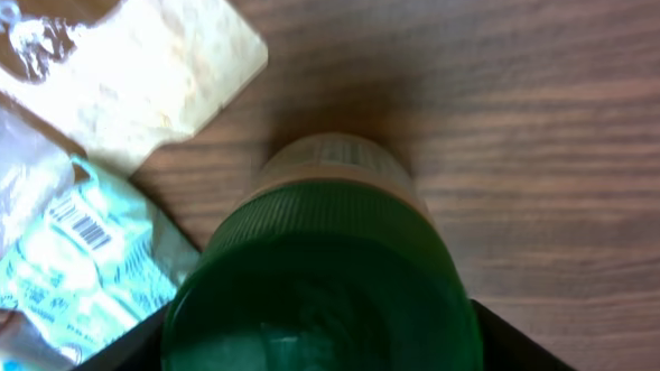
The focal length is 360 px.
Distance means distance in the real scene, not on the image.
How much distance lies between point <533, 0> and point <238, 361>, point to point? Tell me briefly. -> I get 14.1 cm.
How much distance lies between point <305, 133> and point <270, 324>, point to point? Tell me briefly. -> I get 9.2 cm.
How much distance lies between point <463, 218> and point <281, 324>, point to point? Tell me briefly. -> I get 10.7 cm.
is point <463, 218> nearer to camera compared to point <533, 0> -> no
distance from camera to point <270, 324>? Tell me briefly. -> Close to 6.5 cm.
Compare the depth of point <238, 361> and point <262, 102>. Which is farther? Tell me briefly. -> Point <262, 102>, I'd say.
